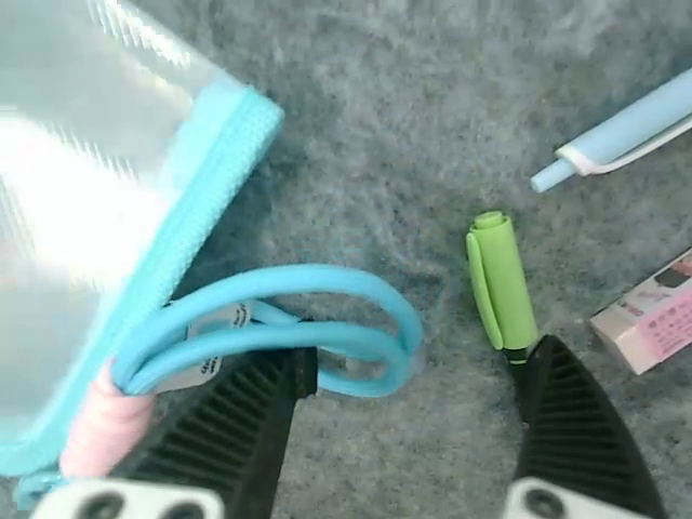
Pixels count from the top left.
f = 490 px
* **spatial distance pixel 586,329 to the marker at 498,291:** 37 millimetres
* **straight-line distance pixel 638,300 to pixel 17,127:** 173 millimetres
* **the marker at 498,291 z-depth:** 138 millimetres
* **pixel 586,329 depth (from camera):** 153 millimetres
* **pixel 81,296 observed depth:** 130 millimetres
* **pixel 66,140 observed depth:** 120 millimetres
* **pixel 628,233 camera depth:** 145 millimetres
